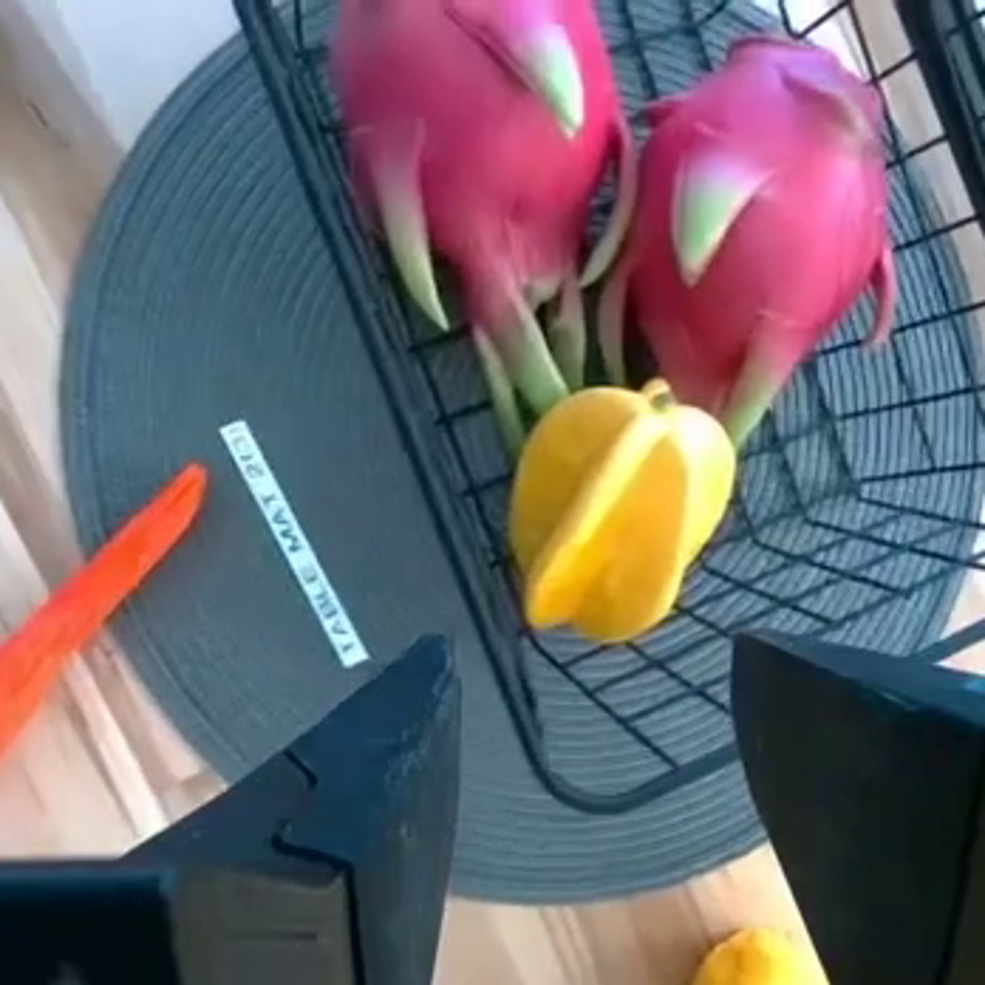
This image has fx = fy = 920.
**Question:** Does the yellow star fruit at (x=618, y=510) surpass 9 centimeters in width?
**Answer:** no

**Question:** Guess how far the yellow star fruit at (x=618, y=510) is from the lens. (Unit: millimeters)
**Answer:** 288 millimeters

